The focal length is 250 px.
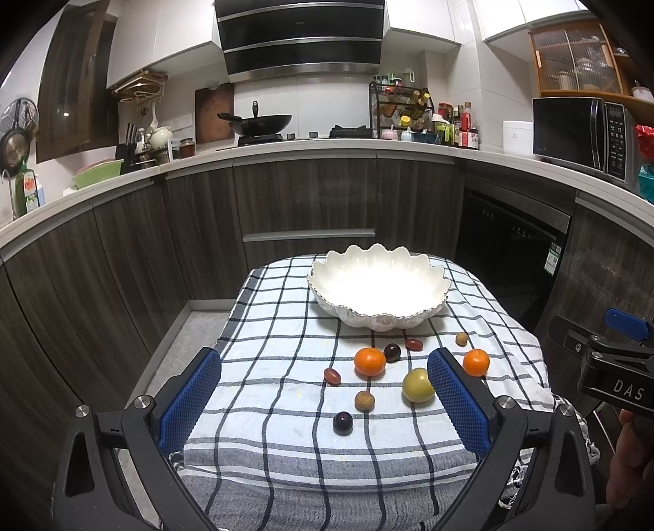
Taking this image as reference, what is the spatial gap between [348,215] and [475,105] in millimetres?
887

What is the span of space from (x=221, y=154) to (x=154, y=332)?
2.608 ft

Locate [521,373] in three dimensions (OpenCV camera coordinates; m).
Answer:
(0.303, 0.147, 0.276)

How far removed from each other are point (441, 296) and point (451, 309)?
0.197ft

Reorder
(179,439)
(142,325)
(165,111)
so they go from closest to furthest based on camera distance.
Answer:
(179,439) < (142,325) < (165,111)

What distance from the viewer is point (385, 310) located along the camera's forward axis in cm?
47.3

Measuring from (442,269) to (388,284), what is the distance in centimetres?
12.7

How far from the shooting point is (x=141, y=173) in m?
0.743

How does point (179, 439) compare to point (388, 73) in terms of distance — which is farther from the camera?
point (388, 73)

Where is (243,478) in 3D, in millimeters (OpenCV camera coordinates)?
(-90, 225, 206)

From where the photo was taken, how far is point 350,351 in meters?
0.391

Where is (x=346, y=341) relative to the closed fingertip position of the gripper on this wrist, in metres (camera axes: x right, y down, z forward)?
(0.038, 0.073, 0.284)

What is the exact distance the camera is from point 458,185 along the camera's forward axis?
0.942m

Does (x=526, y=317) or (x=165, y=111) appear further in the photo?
(x=165, y=111)

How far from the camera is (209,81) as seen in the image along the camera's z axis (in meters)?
1.075

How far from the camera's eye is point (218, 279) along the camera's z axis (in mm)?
1165

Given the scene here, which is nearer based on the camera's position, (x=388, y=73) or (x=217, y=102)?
(x=388, y=73)

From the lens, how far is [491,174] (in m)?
0.709

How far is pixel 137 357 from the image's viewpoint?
0.741m

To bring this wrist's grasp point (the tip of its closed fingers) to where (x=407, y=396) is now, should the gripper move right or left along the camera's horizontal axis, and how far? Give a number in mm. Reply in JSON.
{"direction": "right", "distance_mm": 107}

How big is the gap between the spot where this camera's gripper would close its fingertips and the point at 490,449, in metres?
0.098

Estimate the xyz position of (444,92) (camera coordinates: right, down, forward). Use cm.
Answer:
(70.6, -109.1, 104.7)

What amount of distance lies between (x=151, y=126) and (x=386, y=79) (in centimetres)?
142.8

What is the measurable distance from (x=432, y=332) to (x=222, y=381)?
0.360 m

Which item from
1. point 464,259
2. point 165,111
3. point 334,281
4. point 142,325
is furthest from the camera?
point 165,111

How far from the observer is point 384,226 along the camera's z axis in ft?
3.450

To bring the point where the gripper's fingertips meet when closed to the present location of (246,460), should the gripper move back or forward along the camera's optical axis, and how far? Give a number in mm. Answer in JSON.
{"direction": "forward", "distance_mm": 93}
